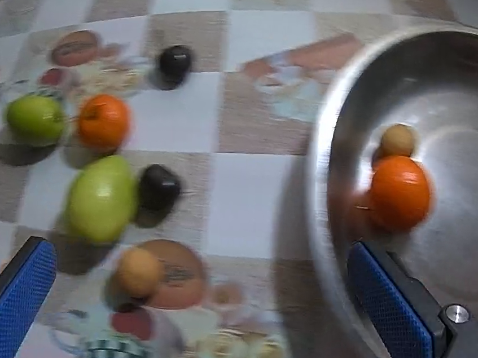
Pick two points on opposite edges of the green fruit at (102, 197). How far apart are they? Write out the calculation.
Real span ≈ 3.8 cm
Opposite edges: (75, 178), (131, 218)
Span in pixels = sqrt((131 - 75)^2 + (218 - 178)^2) = 69 px
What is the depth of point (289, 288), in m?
0.17
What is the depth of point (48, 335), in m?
0.17
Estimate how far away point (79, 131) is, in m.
0.21
